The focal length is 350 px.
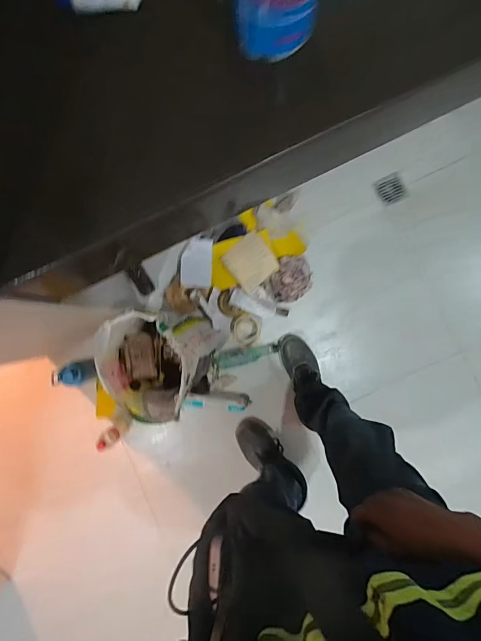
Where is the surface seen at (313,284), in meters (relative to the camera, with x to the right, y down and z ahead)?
(0.264, -0.135, 1.302)

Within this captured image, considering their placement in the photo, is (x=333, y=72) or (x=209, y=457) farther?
(x=209, y=457)

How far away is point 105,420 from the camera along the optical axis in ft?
4.22

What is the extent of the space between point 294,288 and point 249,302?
6.93 inches

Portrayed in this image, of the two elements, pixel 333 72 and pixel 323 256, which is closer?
pixel 333 72

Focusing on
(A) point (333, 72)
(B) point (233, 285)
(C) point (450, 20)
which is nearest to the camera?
(C) point (450, 20)

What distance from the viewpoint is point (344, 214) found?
1.30 metres

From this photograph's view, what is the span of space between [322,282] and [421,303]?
358 millimetres

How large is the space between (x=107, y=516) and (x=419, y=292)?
1.41 m

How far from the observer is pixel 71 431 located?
134.1 cm

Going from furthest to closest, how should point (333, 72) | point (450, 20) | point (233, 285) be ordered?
point (233, 285)
point (333, 72)
point (450, 20)

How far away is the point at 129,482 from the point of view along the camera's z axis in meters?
1.34

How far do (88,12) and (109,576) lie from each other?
1.64 metres

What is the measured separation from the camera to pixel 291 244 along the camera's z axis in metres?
1.26

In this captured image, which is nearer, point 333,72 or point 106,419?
point 333,72

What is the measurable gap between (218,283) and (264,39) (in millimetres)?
856

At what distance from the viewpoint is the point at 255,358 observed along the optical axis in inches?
48.21

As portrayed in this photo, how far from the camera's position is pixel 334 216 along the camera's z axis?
1296 mm

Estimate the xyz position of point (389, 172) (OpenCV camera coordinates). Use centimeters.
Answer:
(53.3, -53.3, 126.6)

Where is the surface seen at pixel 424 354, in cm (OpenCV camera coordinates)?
(66.5, 11.9, 133.7)

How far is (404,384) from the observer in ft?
4.50

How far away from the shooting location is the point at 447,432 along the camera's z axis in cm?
132.8

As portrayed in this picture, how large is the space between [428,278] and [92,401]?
1.28 m
